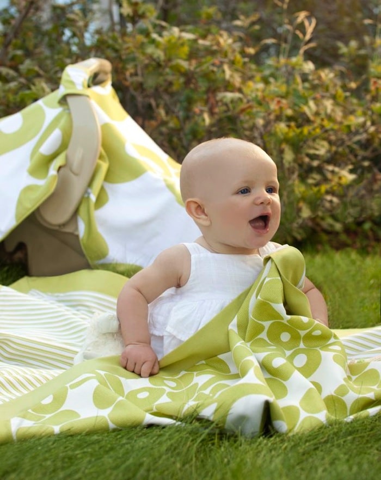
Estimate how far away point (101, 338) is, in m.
1.869
